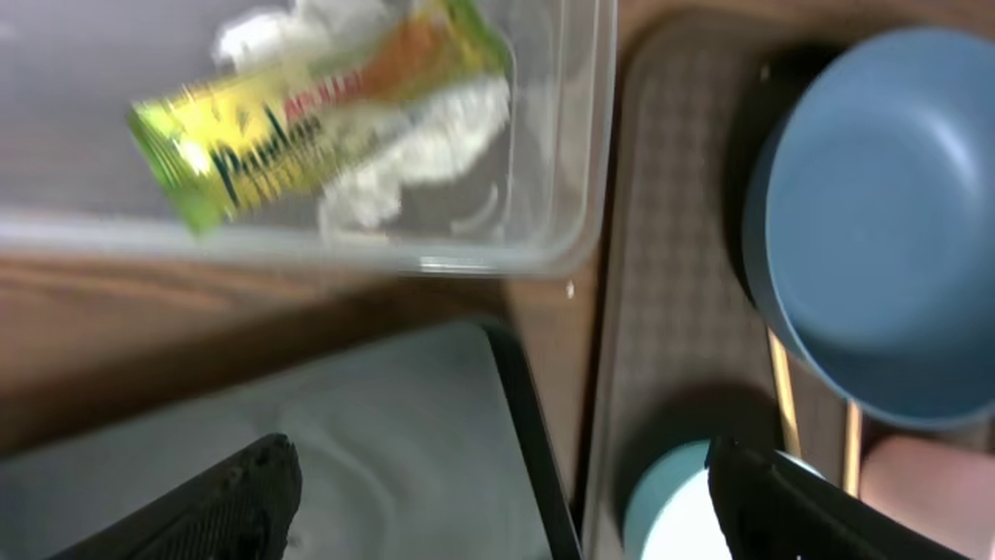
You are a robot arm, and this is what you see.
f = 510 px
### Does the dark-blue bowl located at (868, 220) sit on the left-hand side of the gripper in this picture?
no

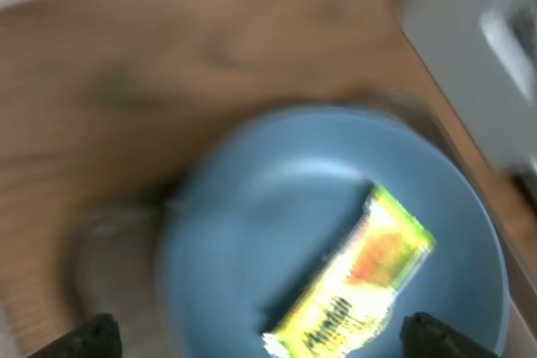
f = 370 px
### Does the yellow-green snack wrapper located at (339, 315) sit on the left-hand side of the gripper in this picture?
no

